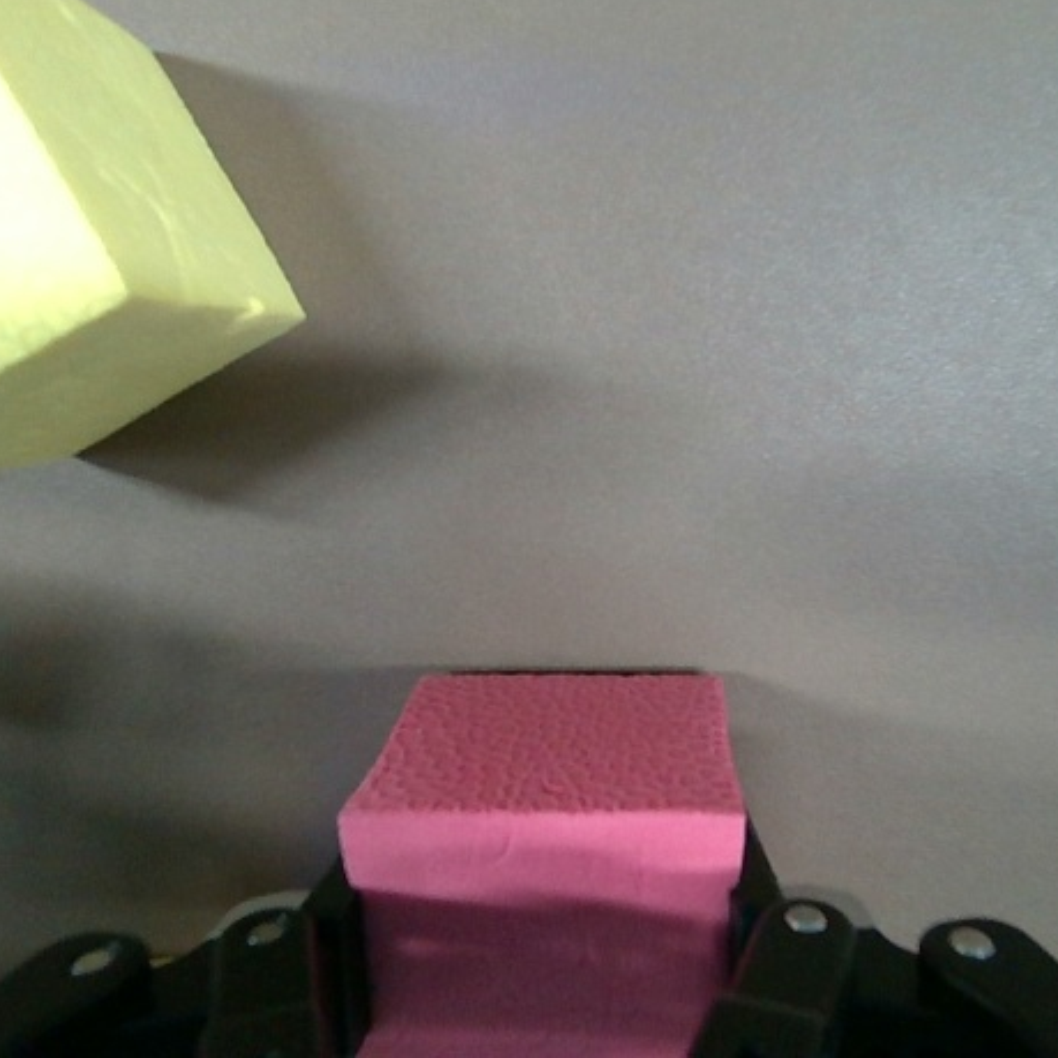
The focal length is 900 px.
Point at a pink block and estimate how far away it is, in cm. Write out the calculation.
Pixel: (545, 828)
Edge pixels: (346, 866), (738, 866)
Span in the image = 738 - 346 = 392 px
True span ≈ 5.5 cm
Depth = focal length · true span / span in the image = 900 · 5.5 / 392 = 12.6 cm
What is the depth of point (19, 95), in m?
0.112
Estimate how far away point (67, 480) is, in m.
0.181
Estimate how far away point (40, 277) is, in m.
0.113
